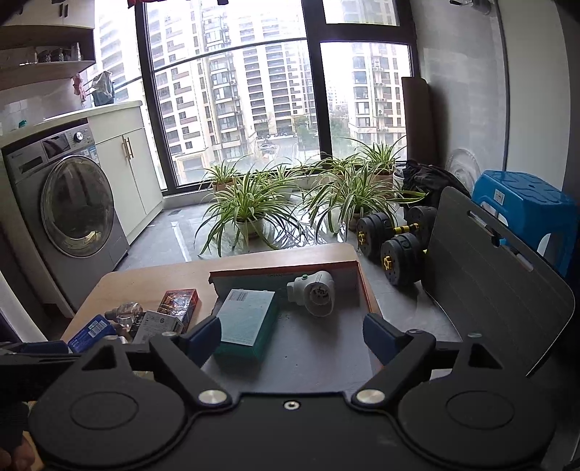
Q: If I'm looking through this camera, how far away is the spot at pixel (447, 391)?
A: 5.2 cm
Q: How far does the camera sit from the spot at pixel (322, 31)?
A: 130.9 cm
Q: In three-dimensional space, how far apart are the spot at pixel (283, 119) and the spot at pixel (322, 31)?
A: 70.3 cm
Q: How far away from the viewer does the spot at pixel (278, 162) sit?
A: 186.5 cm
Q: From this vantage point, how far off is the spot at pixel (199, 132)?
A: 173.2 cm
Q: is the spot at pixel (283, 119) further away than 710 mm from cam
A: Yes
